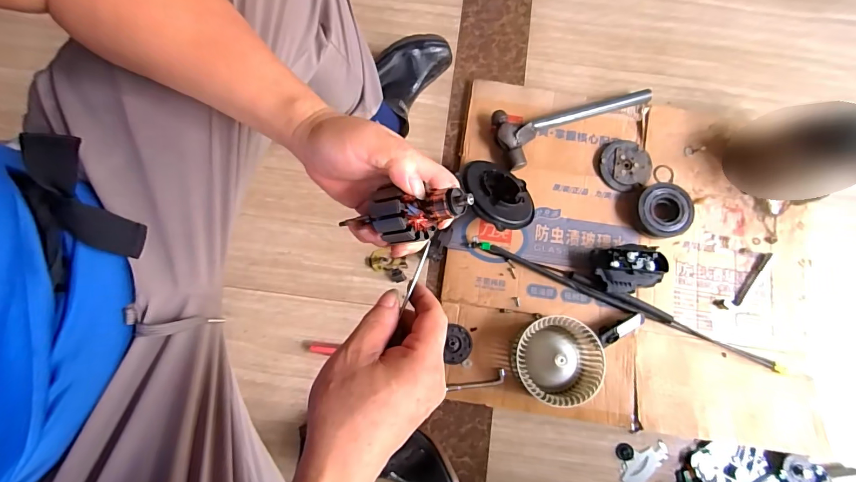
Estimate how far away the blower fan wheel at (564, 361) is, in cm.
67.7
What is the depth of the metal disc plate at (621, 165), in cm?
77.7
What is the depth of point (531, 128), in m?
0.753
